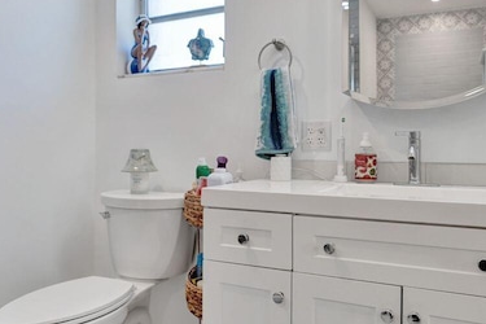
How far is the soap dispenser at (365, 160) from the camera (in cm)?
152.3
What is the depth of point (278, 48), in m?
1.703
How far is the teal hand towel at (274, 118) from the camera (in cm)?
159.0
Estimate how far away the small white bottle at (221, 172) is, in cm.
155.6
